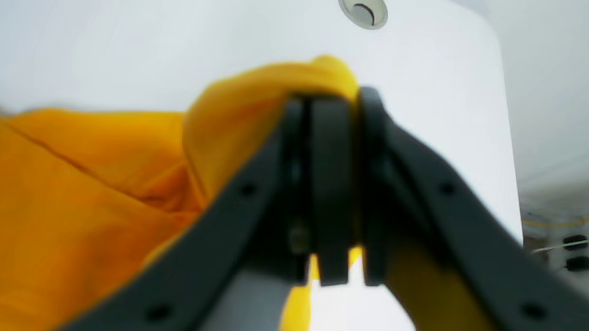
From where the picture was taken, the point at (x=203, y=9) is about 43.1 cm away.
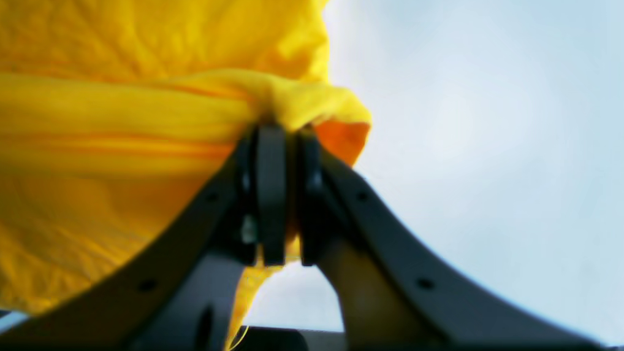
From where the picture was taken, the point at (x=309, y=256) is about 10.2 cm away.
